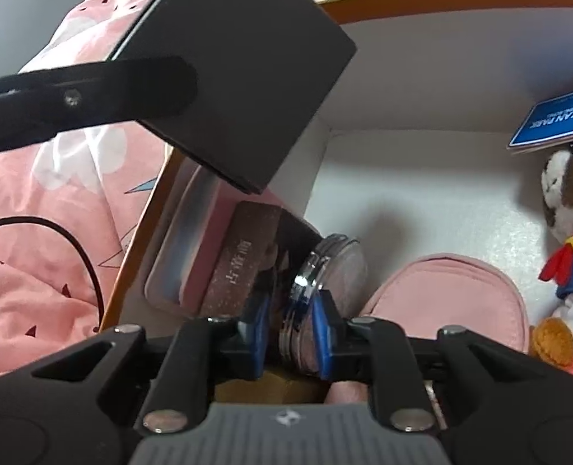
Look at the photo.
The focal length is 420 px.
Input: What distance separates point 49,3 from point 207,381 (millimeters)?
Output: 1728 millimeters
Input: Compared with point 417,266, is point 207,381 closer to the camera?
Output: Yes
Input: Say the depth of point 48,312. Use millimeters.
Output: 308 millimeters
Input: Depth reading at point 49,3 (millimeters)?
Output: 1248 millimeters
